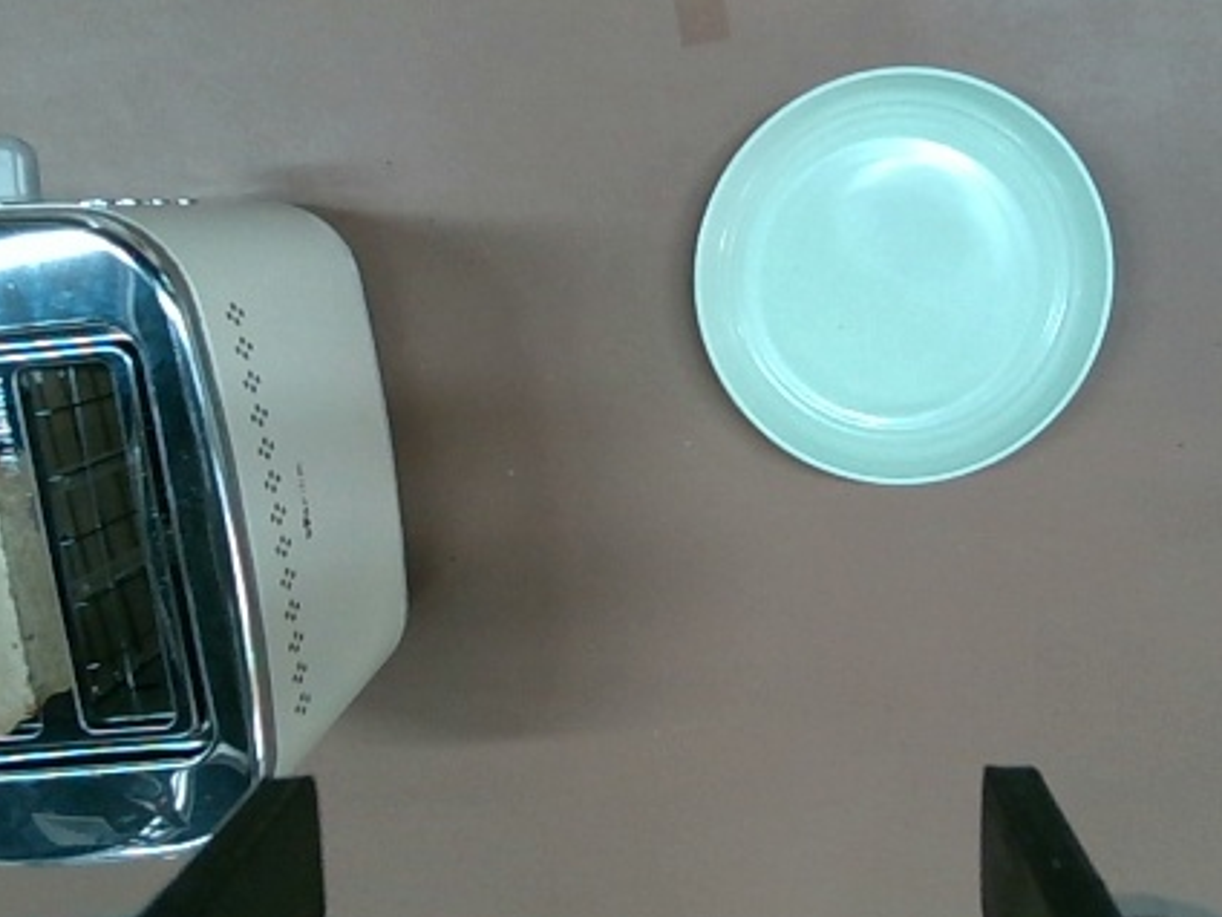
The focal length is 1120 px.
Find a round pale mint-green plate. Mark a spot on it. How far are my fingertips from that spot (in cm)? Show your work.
Where the fingertips would meet: at (659, 795), depth ≈ 16.4 cm
Round pale mint-green plate: at (903, 252), depth ≈ 54.6 cm
Forward = object depth - fingertip depth = 54.6 - 16.4 = 38.2 cm
Right of the fingertips ≈ 9.5 cm
Down from the fingertips ≈ -12.1 cm
Straight-line distance = sqrt(forward^2 + right^2 + down^2) = sqrt(38.2^2 + 9.5^2 + (-12.1)^2) = 41.2 cm
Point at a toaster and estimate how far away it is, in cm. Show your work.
Position in the image: (159, 359)
Edges: (58, 203), (166, 852)
Size in the image = sqrt((166 - 58)^2 + (852 - 203)^2) = 658 px
True size ≈ 24.7 cm
Distance = focal length * true size / size in the image = 1120 * 24.7 / 658 = 42.0 cm
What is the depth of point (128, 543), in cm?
44.3
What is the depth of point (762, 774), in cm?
60.0
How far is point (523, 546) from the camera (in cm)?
58.4
